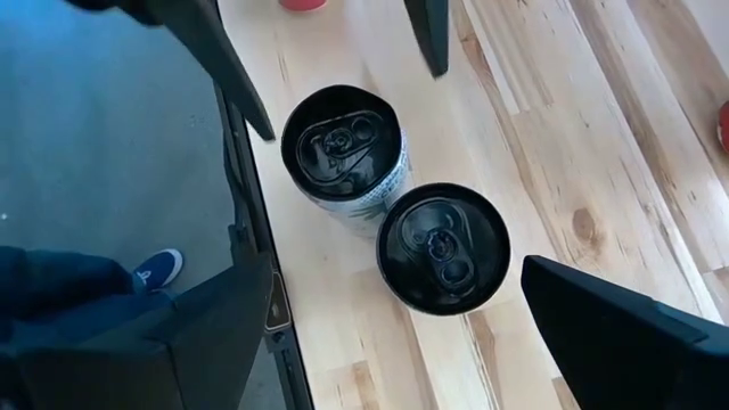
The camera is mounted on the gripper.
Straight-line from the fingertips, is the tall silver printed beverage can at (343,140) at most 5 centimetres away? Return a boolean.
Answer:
false
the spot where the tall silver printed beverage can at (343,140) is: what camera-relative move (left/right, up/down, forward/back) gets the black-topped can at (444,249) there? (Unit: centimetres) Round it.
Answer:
4 to the left, 5 up, 1 forward
